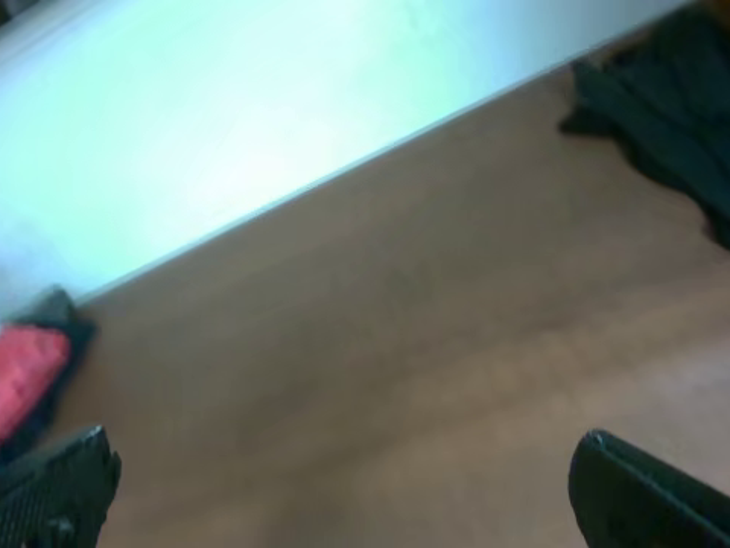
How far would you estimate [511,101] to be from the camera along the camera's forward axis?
0.739 meters

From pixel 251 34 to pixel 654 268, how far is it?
1.804ft

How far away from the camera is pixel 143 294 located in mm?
823

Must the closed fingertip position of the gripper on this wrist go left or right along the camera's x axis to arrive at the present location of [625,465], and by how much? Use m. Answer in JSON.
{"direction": "right", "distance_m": 0.046}

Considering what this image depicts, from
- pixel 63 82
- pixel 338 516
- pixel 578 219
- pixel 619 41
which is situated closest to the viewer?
pixel 338 516

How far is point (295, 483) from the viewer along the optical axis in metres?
0.488

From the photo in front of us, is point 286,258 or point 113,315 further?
point 113,315

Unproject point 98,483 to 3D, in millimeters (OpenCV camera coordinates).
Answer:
(-49, 38, 87)

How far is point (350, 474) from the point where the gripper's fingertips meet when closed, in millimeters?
408

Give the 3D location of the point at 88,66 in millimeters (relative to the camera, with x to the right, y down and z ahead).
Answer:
(-365, -274, 629)

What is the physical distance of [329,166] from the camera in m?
0.794

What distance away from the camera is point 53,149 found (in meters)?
0.695

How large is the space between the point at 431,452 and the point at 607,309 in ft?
0.698

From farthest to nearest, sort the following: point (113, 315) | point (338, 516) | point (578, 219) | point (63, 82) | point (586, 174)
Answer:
point (113, 315), point (63, 82), point (586, 174), point (578, 219), point (338, 516)

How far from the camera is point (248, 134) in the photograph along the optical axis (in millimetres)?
734

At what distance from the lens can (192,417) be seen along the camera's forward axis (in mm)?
600

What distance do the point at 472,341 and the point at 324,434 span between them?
180 millimetres

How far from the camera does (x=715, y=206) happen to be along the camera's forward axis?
1.568ft

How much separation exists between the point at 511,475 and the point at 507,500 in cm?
2.0

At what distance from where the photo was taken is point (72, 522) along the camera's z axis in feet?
0.260

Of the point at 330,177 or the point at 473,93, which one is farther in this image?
the point at 330,177

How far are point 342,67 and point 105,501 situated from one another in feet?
2.255

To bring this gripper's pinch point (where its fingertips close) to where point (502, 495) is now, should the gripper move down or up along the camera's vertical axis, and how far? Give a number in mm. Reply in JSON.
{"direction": "down", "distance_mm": 146}

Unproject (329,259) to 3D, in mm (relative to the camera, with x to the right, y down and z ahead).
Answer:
(-50, -20, 682)

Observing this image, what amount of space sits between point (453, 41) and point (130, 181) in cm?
52.7

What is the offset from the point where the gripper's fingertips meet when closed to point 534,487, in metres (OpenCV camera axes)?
(0.141, 0.137, 0.307)

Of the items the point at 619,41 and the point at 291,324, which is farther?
the point at 619,41
